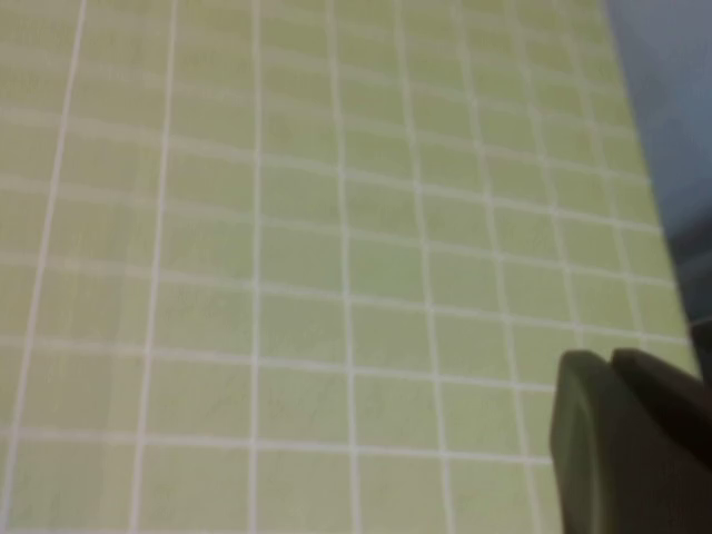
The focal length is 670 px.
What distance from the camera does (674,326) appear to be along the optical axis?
470 millimetres

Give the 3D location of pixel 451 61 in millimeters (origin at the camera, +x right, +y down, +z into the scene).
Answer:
(73, -165, 510)

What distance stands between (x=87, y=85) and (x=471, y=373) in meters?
0.271

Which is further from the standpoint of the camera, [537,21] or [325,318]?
[537,21]

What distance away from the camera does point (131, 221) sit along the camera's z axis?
351 millimetres

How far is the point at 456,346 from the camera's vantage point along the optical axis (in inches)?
15.47

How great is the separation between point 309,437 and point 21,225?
174 mm

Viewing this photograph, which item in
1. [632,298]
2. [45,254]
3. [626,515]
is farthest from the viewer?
[632,298]

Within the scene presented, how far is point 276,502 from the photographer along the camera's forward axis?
12.43 inches

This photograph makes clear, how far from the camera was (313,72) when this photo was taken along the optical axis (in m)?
0.451

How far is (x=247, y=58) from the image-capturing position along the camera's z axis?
1.427 ft

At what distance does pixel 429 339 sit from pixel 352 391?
61 mm

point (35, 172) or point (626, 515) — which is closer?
point (626, 515)

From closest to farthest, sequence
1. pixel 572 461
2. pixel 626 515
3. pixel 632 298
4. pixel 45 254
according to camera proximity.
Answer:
pixel 626 515 → pixel 572 461 → pixel 45 254 → pixel 632 298

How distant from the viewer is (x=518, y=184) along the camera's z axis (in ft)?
1.558

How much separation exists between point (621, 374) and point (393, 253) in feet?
0.988

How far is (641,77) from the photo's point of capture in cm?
70.8

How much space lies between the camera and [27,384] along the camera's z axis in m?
0.297

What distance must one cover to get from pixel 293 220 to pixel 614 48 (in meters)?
0.381

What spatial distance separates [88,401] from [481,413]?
0.206 m

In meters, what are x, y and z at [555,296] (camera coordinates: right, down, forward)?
(0.131, 0.010, 0.440)

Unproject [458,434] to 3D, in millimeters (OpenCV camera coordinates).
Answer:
(57, 83, 368)

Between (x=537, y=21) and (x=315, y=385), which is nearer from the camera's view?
(x=315, y=385)
